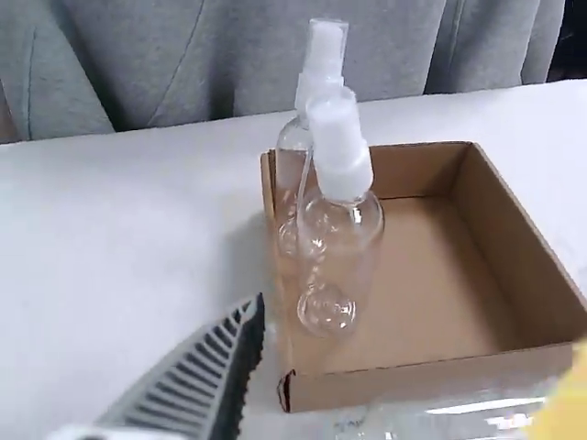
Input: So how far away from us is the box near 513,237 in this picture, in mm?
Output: 278 mm.
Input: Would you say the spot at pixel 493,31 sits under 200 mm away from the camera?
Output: No.
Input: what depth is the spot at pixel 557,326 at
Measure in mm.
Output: 241 mm.
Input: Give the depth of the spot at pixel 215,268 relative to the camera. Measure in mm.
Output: 298 mm.
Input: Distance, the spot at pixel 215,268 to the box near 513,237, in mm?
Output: 205 mm.
